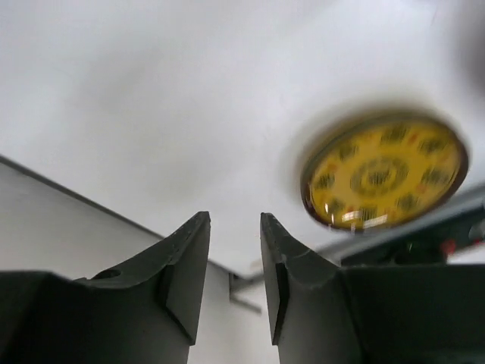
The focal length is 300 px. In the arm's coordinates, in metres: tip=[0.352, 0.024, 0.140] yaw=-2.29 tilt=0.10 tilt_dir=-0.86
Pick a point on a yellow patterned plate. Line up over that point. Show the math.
Yellow patterned plate: at (395, 164)
Spot straight below the gripper: (233, 95)
Error right in the image ~ 0.155 m
Error up in the image ~ -0.072 m
Image right, in the arm's axes = (cos(yaw), sin(yaw)) = (cos(-2.29), sin(-2.29)) = (-0.659, -0.752)
Image up, in the arm's axes = (-sin(yaw), cos(yaw)) = (0.752, -0.659)
Move = error right * image right + error up * image up = 0.155 * (-0.659, -0.752) + (-0.072) * (0.752, -0.659) = (-0.156, -0.069) m
Goal = tip + move = (0.352, 0.024) + (-0.156, -0.069) = (0.196, -0.045) m
Length of the move = sqrt((-0.156)**2 + (-0.069)**2) = 0.171 m
Lined up before moving (within 0.02 m)? 0.171 >= 0.02, so no
